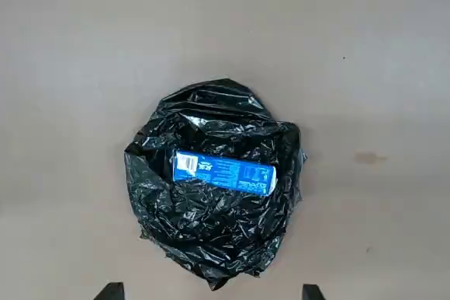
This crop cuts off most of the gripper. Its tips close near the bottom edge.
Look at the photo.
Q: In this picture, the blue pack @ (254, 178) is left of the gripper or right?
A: right
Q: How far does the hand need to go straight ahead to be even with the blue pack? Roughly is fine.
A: 39 cm
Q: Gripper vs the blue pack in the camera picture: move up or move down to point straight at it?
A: up
